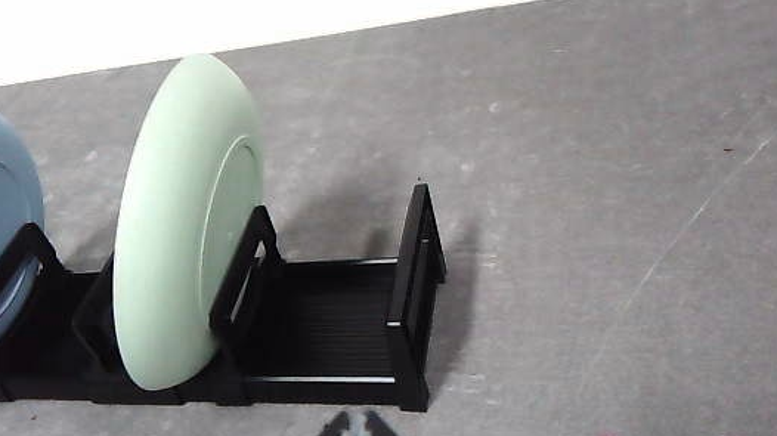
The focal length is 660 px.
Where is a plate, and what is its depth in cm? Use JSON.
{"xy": [192, 189], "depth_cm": 32.5}
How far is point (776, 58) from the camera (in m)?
0.539
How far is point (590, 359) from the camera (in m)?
0.391
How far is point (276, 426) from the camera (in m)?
0.416
